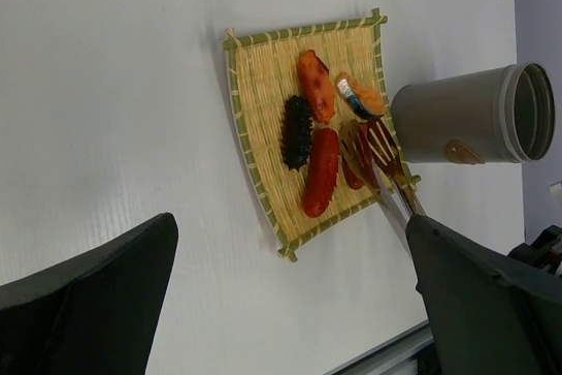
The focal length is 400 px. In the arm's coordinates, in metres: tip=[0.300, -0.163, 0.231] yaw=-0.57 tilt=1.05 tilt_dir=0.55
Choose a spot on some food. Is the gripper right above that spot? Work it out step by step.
Food: pixel (312, 72)
Going straight down, the gripper lands at: (132, 200)
Offset right in the picture ≈ 0.165 m
Offset up in the picture ≈ 0.127 m
Picture right, in the arm's axes = (cos(yaw), sin(yaw)) = (cos(-0.57), sin(-0.57)) = (0.842, -0.540)
Picture up, in the arm's axes = (-sin(yaw), cos(yaw)) = (0.540, 0.842)
Move = offset right × picture right + offset up × picture up = 0.165 × (0.842, -0.540) + 0.127 × (0.540, 0.842) = (0.208, 0.018) m
Target = tip + move = (0.300, -0.163) + (0.208, 0.018) = (0.508, -0.145) m
Distance to move = √(0.208² + 0.018²) = 0.209 m
Lined up (within 0.02 m)? 0.209 ≥ 0.02, so no
